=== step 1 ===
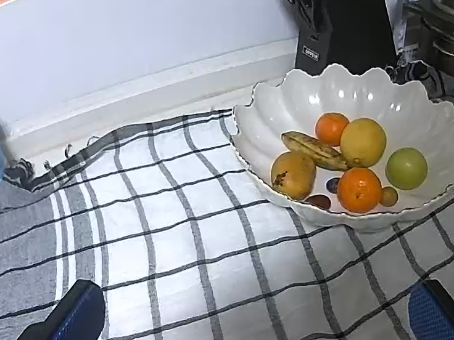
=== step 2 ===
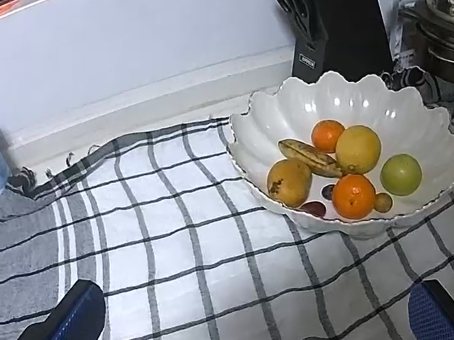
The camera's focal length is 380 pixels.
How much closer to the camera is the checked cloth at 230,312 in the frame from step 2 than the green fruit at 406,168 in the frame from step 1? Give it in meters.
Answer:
0.055 m
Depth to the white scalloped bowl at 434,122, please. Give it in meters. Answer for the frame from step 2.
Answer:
0.457 m
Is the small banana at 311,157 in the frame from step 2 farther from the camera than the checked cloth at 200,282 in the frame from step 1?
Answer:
yes
